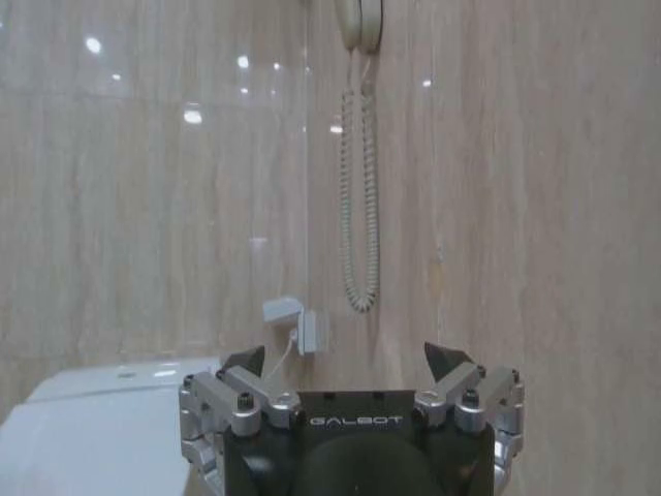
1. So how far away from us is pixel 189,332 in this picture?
around 100.3 cm
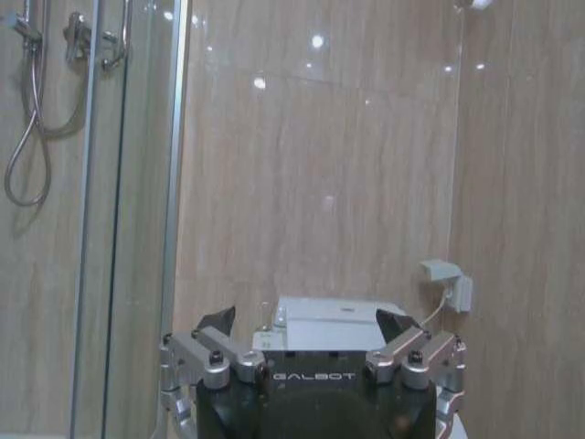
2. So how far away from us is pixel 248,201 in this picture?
around 104.5 cm
